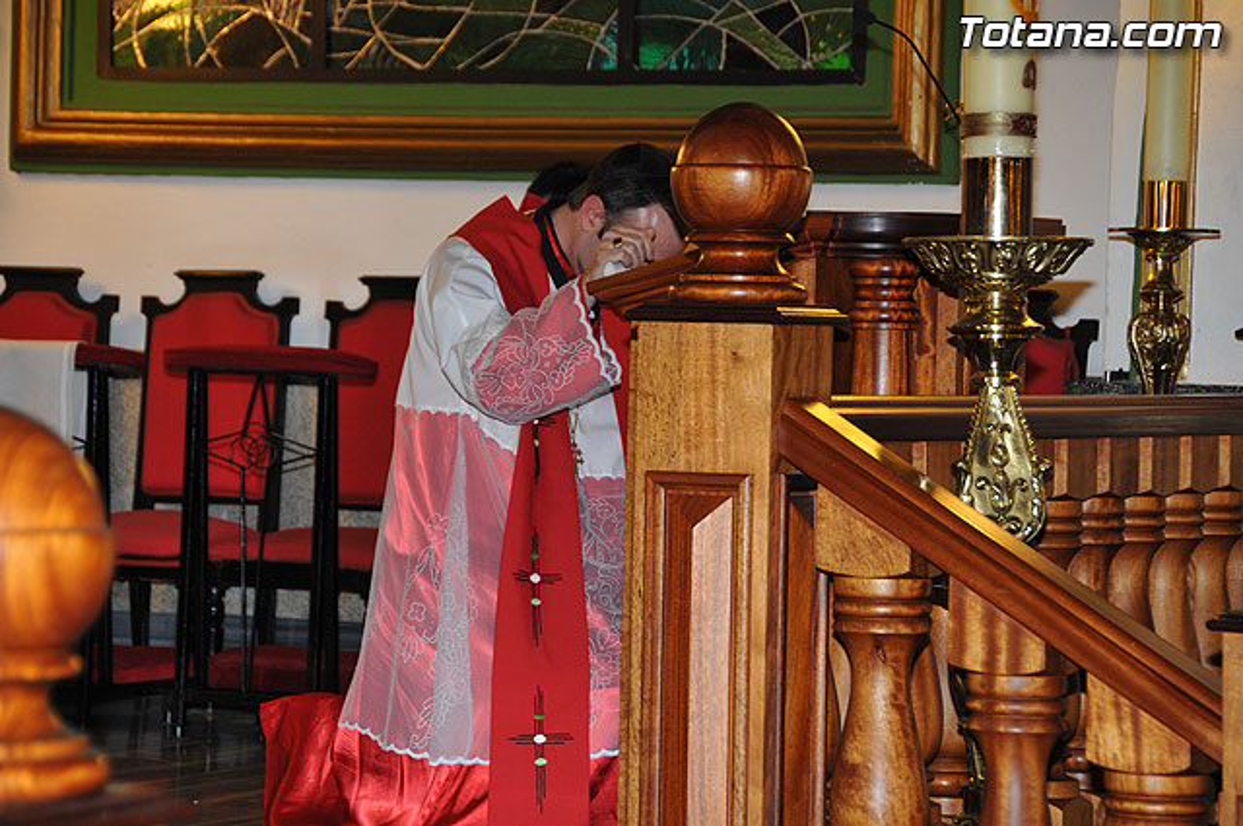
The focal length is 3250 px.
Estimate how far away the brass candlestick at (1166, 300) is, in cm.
498.1
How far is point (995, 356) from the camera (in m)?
3.290
